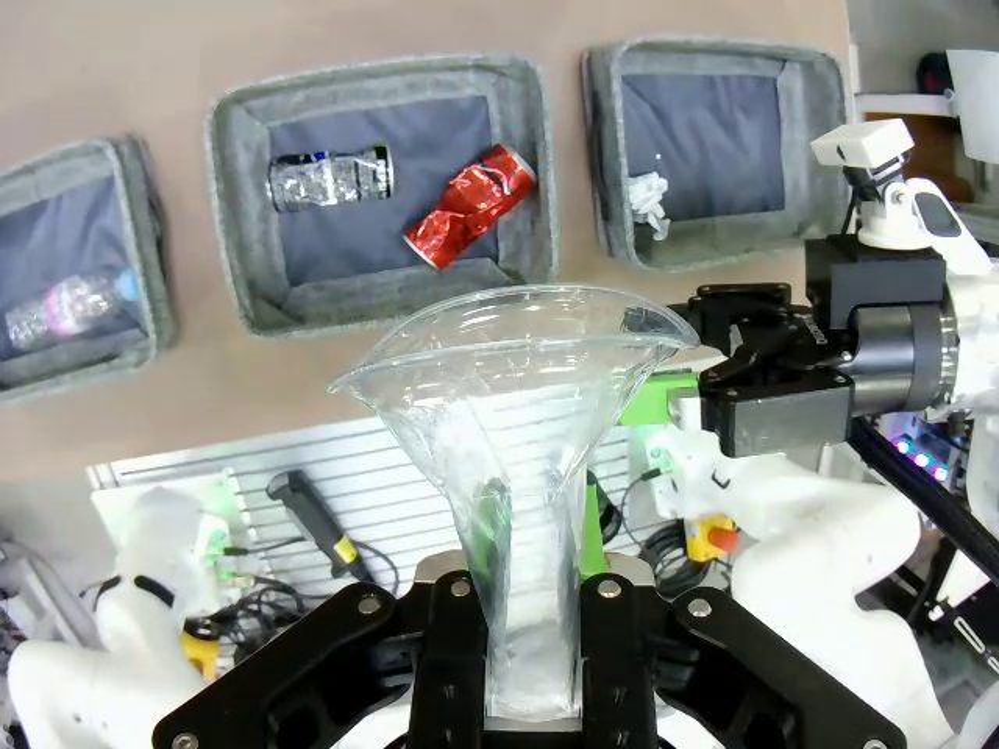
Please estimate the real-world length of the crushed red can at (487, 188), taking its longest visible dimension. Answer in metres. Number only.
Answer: 0.124
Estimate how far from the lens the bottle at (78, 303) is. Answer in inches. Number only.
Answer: 16.8
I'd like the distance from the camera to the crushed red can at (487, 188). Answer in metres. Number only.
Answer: 0.484
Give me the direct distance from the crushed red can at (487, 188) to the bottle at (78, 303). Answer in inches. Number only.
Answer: 16.0
